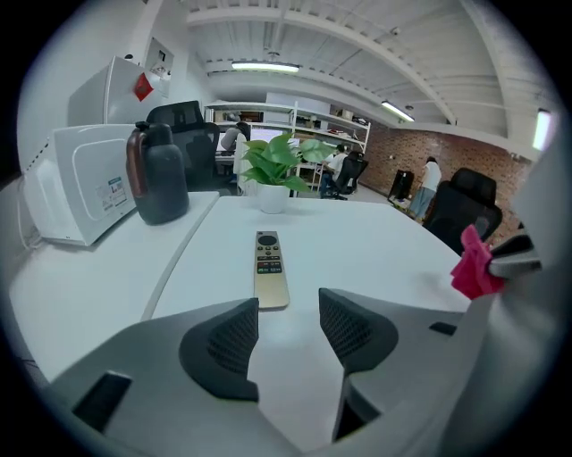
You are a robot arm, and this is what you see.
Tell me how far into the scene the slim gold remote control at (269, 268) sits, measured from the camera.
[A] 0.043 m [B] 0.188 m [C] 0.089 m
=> [B]
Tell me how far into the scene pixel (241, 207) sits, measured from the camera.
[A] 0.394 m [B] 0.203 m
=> [A]
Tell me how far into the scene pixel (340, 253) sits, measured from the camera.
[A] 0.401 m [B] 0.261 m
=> [B]
